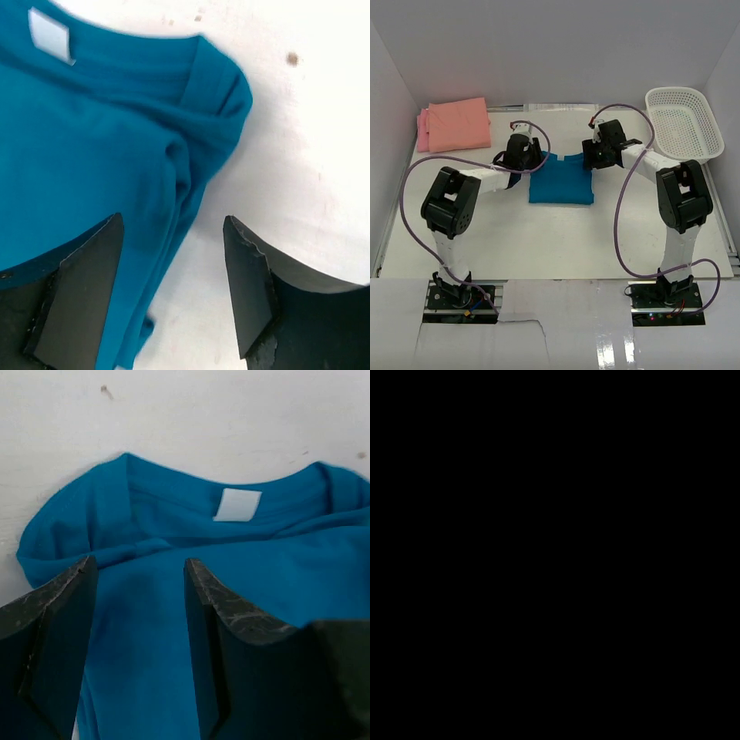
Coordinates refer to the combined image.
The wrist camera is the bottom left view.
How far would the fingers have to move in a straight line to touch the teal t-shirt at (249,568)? 0.082 m.
